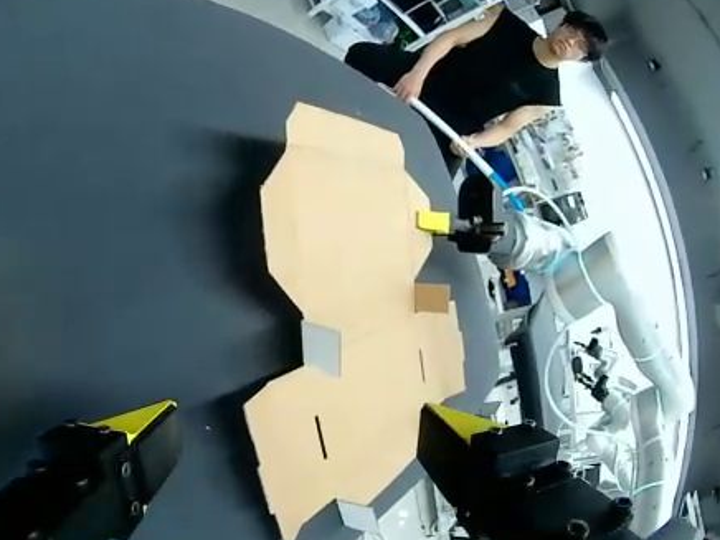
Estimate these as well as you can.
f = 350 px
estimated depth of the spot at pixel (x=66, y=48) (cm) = 17.1
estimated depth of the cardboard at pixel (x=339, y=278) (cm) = 32.6
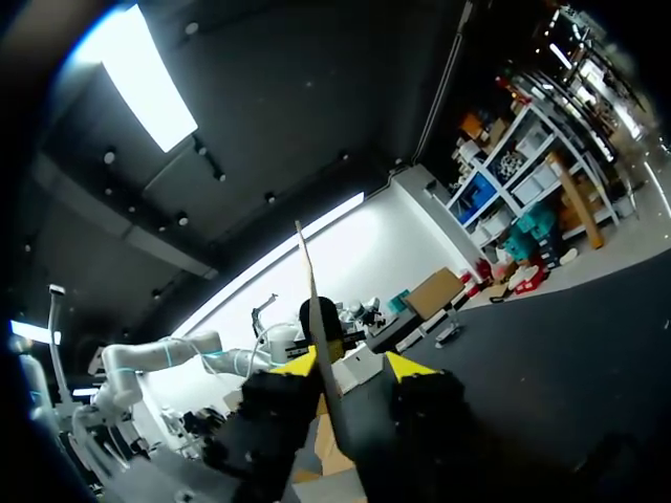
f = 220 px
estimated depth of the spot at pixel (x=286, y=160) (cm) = 275.5
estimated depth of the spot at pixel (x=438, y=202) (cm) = 343.4
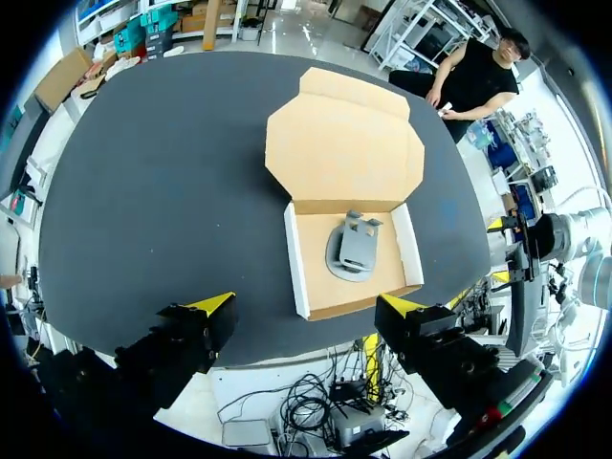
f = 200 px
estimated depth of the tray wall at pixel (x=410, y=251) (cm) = 29.4
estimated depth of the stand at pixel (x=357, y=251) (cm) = 27.3
